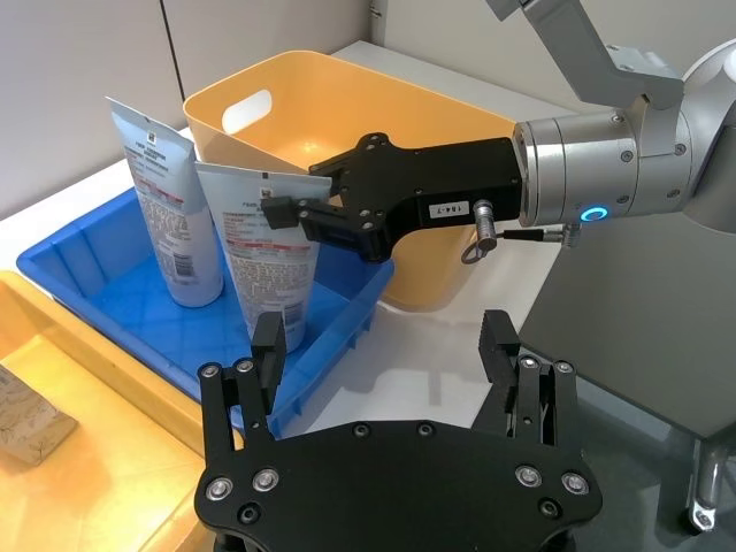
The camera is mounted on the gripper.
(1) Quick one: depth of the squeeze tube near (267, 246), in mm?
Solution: Approximately 279 mm.
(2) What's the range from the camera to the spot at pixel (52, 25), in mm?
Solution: Approximately 396 mm.
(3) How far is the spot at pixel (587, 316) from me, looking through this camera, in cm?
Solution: Approximately 114.8 cm.
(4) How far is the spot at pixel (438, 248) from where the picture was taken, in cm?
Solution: Approximately 36.8 cm.
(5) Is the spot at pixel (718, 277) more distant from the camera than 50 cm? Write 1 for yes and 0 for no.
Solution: 1
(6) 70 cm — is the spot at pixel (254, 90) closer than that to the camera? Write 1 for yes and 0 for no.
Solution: 1
